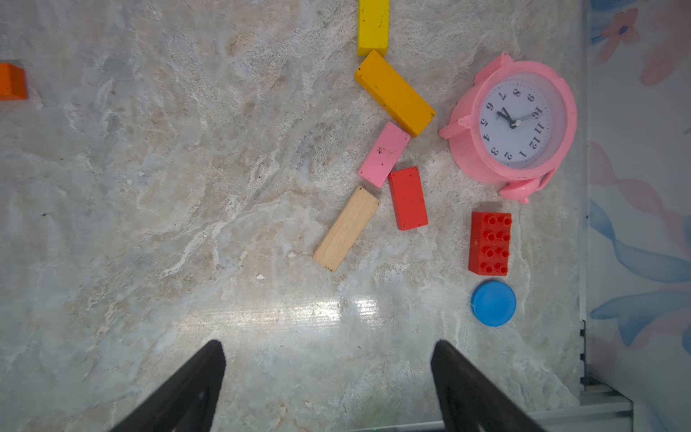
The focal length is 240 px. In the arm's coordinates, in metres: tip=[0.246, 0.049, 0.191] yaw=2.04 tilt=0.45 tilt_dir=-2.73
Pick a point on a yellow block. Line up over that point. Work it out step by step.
Yellow block: pixel (373, 26)
Spot straight below the gripper: (327, 262)
Error right in the picture: about 0.045 m
Error up in the picture: about 0.233 m
Picture right, in the arm's axes = (cos(yaw), sin(yaw)) = (cos(2.04), sin(2.04)) = (-0.452, 0.892)
Picture up, in the arm's axes = (-sin(yaw), cos(yaw)) = (-0.892, -0.452)
Move = error right * picture right + error up * picture up = 0.045 * (-0.452, 0.892) + 0.233 * (-0.892, -0.452) = (-0.228, -0.065) m
New position = tip + move = (0.246, 0.049) + (-0.228, -0.065) = (0.018, -0.016) m
Length of the move = sqrt((-0.228)^2 + (-0.065)^2) = 0.237 m
Lined up to begin with (within 0.02 m)? 0.237 >= 0.02, so no
